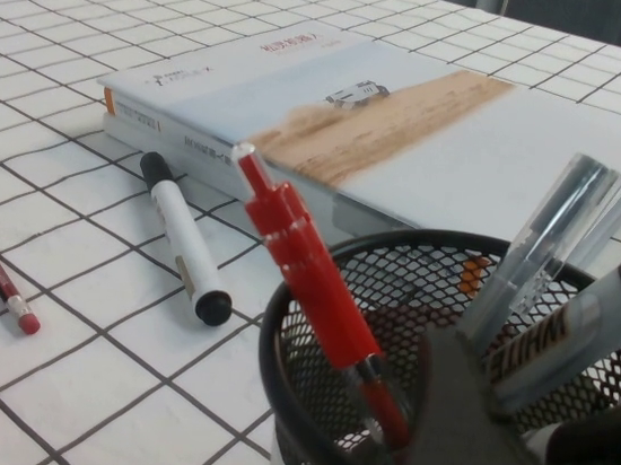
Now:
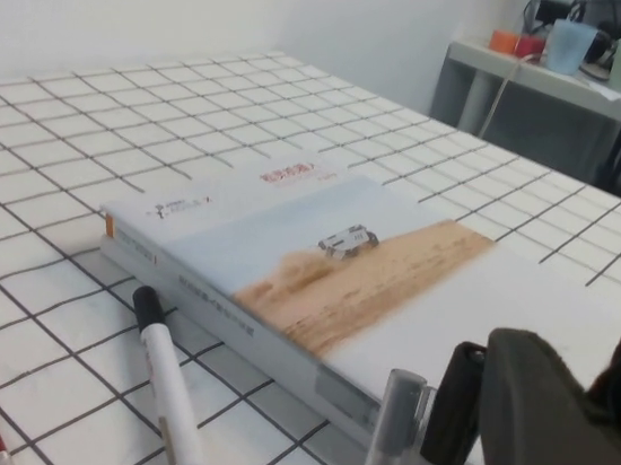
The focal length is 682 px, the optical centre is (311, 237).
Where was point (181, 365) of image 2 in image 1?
[195, 218]
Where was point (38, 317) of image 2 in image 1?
[46, 190]
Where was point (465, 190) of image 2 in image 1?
[480, 56]
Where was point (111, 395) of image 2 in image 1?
[125, 247]
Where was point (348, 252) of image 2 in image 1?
[357, 103]
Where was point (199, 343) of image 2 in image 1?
[212, 201]
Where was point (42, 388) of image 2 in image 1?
[55, 246]
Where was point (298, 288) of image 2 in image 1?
[307, 134]
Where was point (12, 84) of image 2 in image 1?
[5, 2]
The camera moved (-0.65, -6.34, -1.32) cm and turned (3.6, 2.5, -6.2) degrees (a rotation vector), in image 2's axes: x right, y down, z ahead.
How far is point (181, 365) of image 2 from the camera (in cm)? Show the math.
In image 1: (195, 218)
Lens distortion: small
With the camera's turn undone = (195, 218) rotated by (-3.6, -2.5, 6.2) degrees = (165, 247)
Parallax in y = 247 − 365 = -118 px
Pixels from centre = 247 − 237 = 10 px
Depth = (focal length × move down − pixels from centre × move ahead) ÷ parallax = (682 × (-6.34) − 10 × (-1.32)) ÷ (-118) = (-4323.88 − (-13.2)) ÷ (-118) = -4310.68 ÷ (-118) = 36.5 cm
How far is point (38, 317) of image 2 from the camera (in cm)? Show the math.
In image 1: (46, 190)
Lens distortion: small
With the camera's turn undone = (46, 190) rotated by (-3.6, -2.5, 6.2) degrees = (17, 202)
Parallax in y = 202 − 317 = -115 px
Pixels from centre = 202 − 237 = -35 px
Depth = (focal length × move down − pixels from centre × move ahead) ÷ parallax = (682 × (-6.34) − (-35) × (-1.32)) ÷ (-115) = (-4323.88 − 46.2) ÷ (-115) = -4370.08 ÷ (-115) = 38.0 cm
